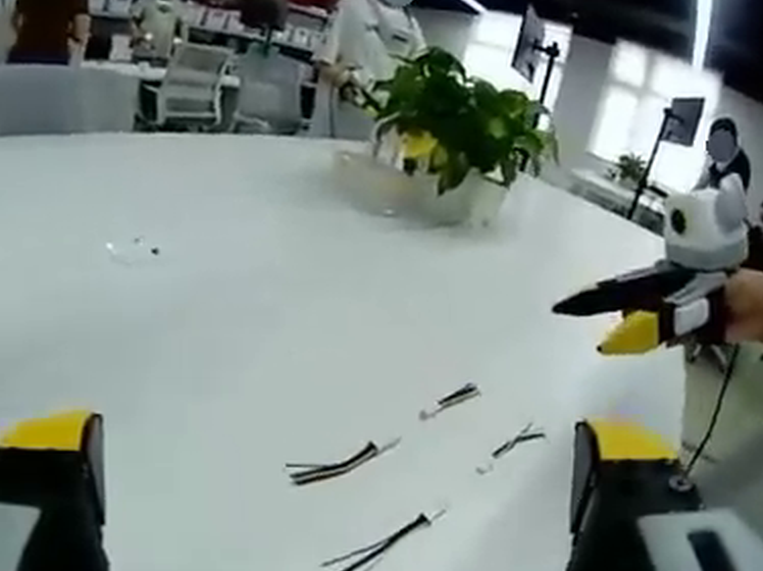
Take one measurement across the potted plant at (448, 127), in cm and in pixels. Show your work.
Physical size ~ 30.8 cm
Endpoints: (396, 73), (507, 189)
Size in the image = sqrt((507 - 396)**2 + (189 - 73)**2) = 161 px
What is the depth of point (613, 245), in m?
1.053
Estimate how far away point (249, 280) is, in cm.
47.0
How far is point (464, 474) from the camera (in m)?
0.272
